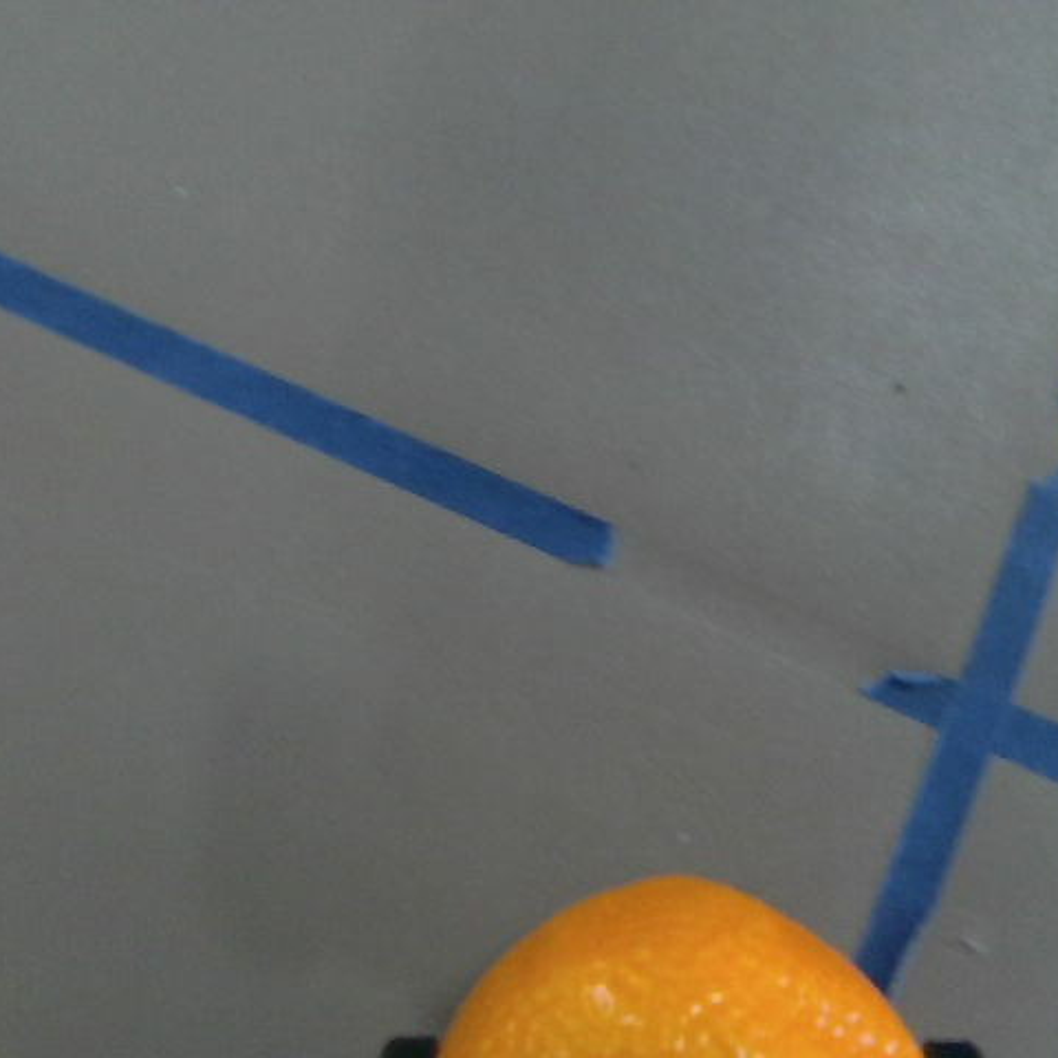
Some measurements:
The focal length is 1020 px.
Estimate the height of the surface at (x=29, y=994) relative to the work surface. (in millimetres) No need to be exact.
0
